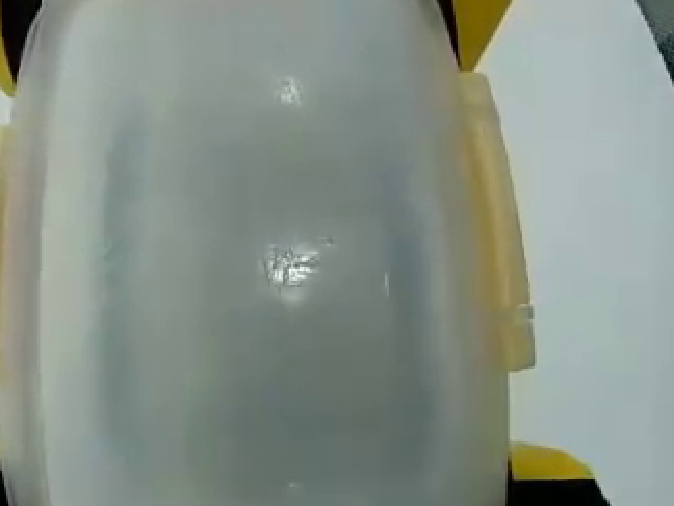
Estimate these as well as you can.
For this image, determine the depth of pixel column 608, row 61.
7.2 inches.
For this image, determine the depth of pixel column 650, row 269.
6.4 inches.
For this image, determine the depth of pixel column 539, row 136.
6.6 inches.
For this image, determine the depth of pixel column 587, row 115.
6.8 inches.
For this image, determine the depth of pixel column 256, row 117.
3.8 inches.
For this image, determine the depth of pixel column 535, row 442.
5.8 inches.
What's the distance to pixel column 546, row 250 from the camera position?
Its depth is about 6.3 inches.
